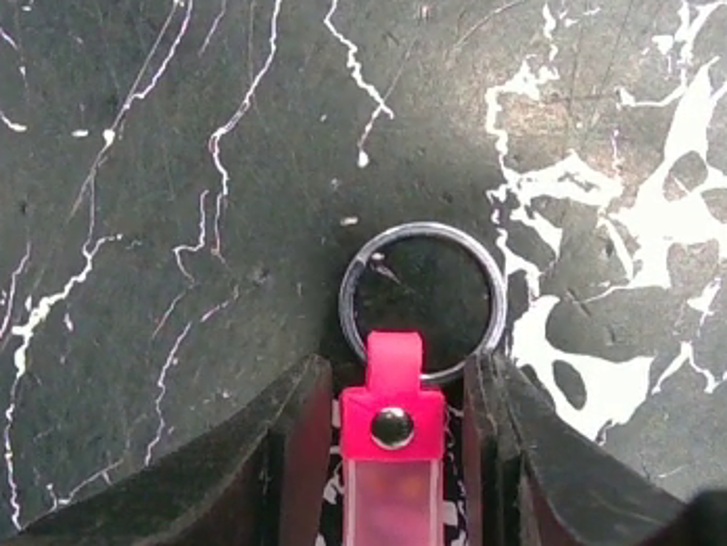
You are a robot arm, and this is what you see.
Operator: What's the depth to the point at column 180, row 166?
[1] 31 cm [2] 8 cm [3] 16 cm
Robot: [3] 16 cm
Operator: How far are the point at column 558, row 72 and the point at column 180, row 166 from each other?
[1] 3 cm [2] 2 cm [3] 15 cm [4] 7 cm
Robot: [4] 7 cm
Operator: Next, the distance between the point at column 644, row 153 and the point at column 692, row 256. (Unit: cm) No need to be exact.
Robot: 2 cm.
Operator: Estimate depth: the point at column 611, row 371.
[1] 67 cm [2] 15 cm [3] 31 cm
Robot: [2] 15 cm
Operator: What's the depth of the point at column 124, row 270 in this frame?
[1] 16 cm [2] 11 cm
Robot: [1] 16 cm
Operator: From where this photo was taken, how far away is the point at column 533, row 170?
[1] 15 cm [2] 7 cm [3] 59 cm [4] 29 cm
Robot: [1] 15 cm
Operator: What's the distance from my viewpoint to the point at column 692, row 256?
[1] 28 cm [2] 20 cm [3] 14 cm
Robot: [3] 14 cm
